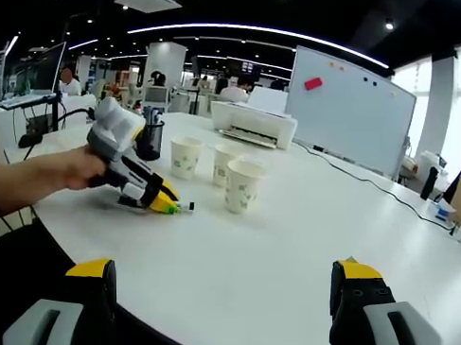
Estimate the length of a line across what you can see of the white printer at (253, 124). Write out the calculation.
Physical span ≈ 41.5 cm
Opposite edges: (212, 114), (294, 135)
Span in pixels = √((294 - 212)² + (135 - 114)²) = 85 px
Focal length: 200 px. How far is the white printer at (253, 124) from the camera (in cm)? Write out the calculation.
Depth = focal length × physical span / span in pixels = 200 × 41.5 / 85 = 97.6 cm
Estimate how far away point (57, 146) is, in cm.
46.2
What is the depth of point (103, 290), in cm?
6.9
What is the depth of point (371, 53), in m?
2.73
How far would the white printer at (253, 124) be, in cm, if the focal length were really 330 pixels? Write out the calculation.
Depth = focal length × physical span / span in pixels = 330 × 41.5 / 85 = 161.1 cm
